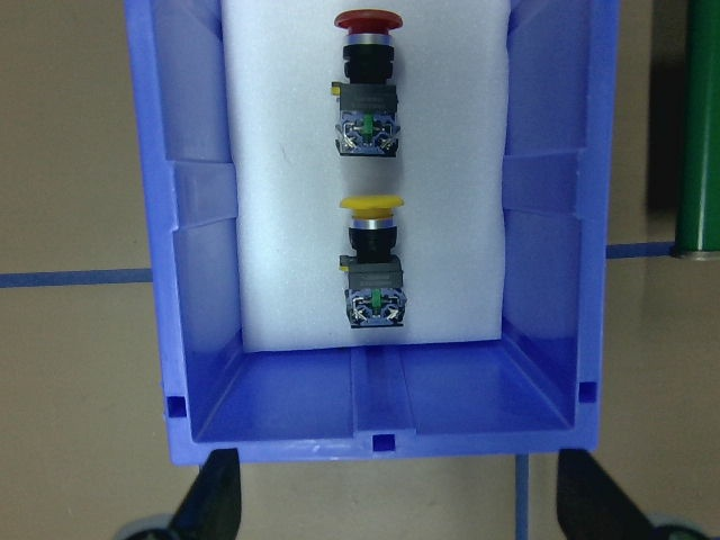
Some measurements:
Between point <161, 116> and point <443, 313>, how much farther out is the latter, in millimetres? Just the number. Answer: 125
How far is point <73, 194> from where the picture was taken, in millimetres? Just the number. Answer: 355
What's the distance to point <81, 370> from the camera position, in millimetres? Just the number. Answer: 378
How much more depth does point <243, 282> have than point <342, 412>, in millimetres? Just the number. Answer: 68
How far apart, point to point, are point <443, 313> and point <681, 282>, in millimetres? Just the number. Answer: 181
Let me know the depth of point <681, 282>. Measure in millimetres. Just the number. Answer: 377
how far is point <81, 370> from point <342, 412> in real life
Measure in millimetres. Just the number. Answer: 223
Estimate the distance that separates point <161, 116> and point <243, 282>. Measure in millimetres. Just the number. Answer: 138
